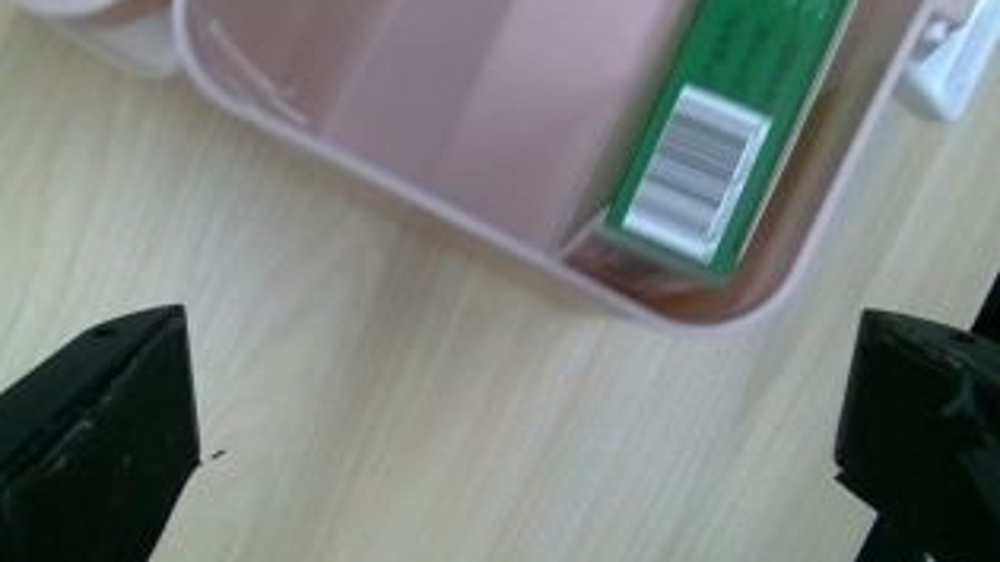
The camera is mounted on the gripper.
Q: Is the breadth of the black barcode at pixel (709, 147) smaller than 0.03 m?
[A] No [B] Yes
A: [B] Yes
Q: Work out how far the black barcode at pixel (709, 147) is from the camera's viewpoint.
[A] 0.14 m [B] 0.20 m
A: [A] 0.14 m
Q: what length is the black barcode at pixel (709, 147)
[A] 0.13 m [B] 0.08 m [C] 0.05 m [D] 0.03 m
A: [D] 0.03 m
